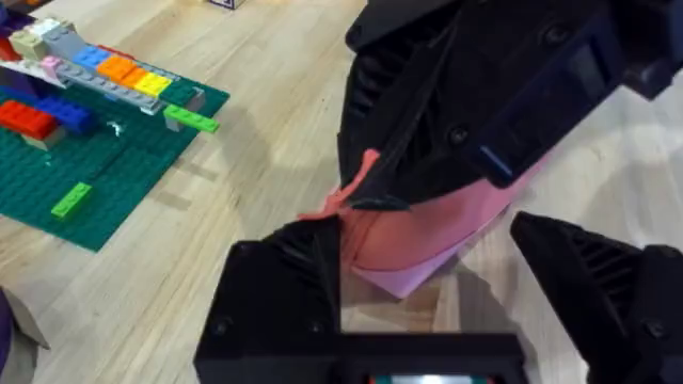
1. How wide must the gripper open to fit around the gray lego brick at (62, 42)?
1.9 cm
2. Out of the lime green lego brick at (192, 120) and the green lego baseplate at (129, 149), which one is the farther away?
the green lego baseplate
